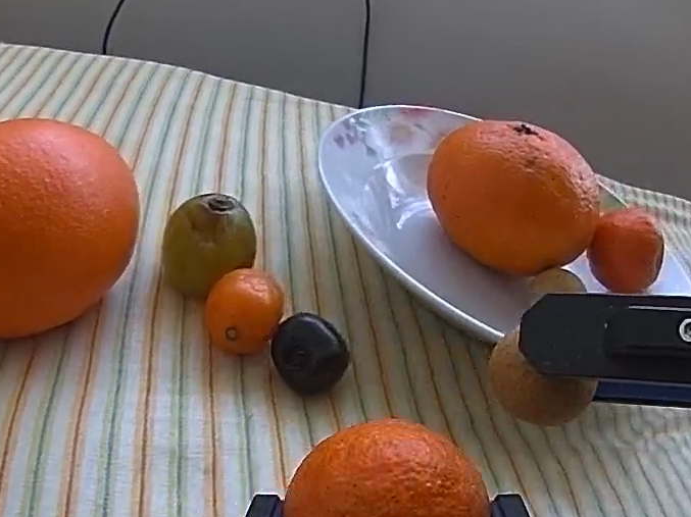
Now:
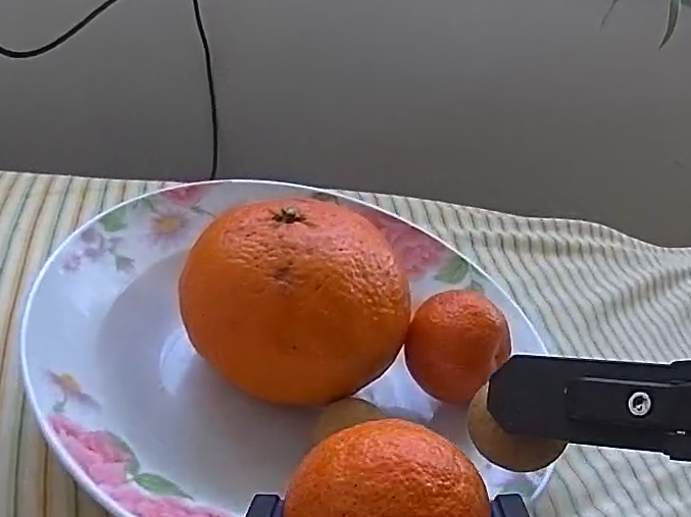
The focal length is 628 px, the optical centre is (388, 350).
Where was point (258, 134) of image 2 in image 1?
[402, 93]
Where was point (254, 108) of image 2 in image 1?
[403, 73]
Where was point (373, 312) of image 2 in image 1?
[585, 205]
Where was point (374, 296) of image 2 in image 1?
[586, 193]
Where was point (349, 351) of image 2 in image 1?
[568, 228]
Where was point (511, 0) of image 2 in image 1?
[632, 11]
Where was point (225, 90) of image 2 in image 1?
[380, 52]
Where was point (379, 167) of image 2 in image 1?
hidden
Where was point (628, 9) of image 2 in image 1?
out of view
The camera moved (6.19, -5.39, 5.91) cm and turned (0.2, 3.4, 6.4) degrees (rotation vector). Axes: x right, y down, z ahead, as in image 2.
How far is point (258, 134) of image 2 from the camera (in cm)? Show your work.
Match in image 1: (402, 93)
Lens distortion: too large to triangulate
Estimated depth ≈ 49.3 cm
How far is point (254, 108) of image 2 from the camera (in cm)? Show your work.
Match in image 1: (403, 73)
Lens distortion: too large to triangulate
Estimated depth ≈ 47.4 cm
